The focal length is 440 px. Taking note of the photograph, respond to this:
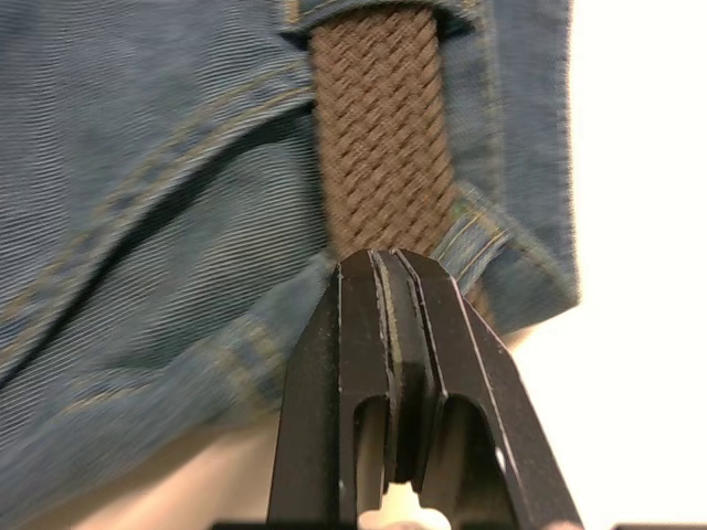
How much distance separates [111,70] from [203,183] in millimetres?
46

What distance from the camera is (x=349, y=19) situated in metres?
0.113

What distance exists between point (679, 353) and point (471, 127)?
8.5cm

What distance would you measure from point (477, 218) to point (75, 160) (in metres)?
0.104

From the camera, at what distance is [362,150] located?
0.104 meters

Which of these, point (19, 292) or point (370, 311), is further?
point (19, 292)

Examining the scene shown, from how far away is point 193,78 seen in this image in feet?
0.371

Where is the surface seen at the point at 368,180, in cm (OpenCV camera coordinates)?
(0.4, -1.9, 10.3)

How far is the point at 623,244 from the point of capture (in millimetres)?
121

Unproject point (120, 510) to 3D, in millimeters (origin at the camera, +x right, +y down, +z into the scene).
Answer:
(-54, 58, 101)

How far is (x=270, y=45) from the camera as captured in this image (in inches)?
4.48

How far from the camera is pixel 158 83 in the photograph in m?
0.114

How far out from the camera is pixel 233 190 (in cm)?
10.8

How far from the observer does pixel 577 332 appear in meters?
0.114

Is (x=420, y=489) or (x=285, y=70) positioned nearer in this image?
(x=420, y=489)

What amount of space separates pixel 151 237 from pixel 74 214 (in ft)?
0.069

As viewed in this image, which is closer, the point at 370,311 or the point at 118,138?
the point at 370,311

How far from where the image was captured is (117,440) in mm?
90

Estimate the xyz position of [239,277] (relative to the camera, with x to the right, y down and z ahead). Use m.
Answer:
(-0.027, 0.003, 0.102)

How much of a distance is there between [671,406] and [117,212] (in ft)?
0.500

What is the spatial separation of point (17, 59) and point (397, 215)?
0.112m
